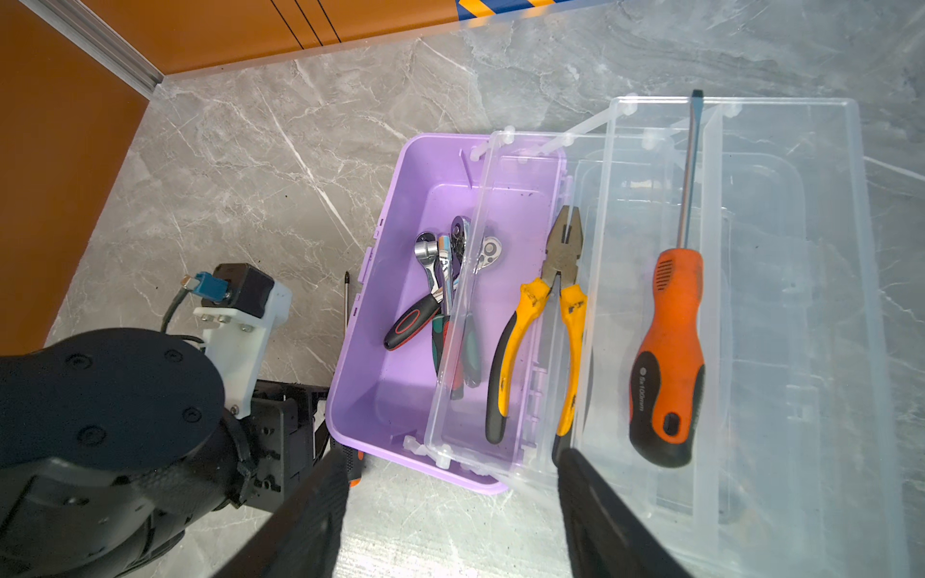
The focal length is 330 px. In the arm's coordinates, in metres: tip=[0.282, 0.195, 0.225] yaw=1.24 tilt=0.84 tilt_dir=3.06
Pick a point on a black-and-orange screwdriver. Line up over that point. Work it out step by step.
Black-and-orange screwdriver: at (666, 378)
Going straight down, the gripper lands at: (500, 429)
Offset right in the picture ~ 0.087 m
Offset up in the picture ~ 0.026 m
Picture right, in the arm's axes = (cos(yaw), sin(yaw)) = (cos(1.24), sin(1.24)) = (0.325, 0.946)
Picture up, in the arm's axes = (-sin(yaw), cos(yaw)) = (-0.946, 0.325)
Move = offset right * picture right + offset up * picture up = 0.087 * (0.325, 0.946) + 0.026 * (-0.946, 0.325) = (0.004, 0.091) m
Target = tip + move = (0.282, 0.195) + (0.004, 0.091) = (0.286, 0.286) m
Distance to move = sqrt(0.004**2 + 0.091**2) = 0.091 m
Already lined up (within 0.02 m)? 0.091 >= 0.02, so no
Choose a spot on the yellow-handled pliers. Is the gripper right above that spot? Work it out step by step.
Yellow-handled pliers: at (563, 243)
Going straight down, the gripper lands at: (500, 429)
Offset right in the picture ~ 0.053 m
Offset up in the picture ~ 0.116 m
Picture right, in the arm's axes = (cos(yaw), sin(yaw)) = (cos(1.24), sin(1.24)) = (0.325, 0.946)
Picture up, in the arm's axes = (-sin(yaw), cos(yaw)) = (-0.946, 0.325)
Move = offset right * picture right + offset up * picture up = 0.053 * (0.325, 0.946) + 0.116 * (-0.946, 0.325) = (-0.093, 0.088) m
Target = tip + move = (0.282, 0.195) + (-0.093, 0.088) = (0.189, 0.283) m
Distance to move = sqrt((-0.093)**2 + 0.088**2) = 0.128 m
Lined up (within 0.02 m)? 0.128 >= 0.02, so no
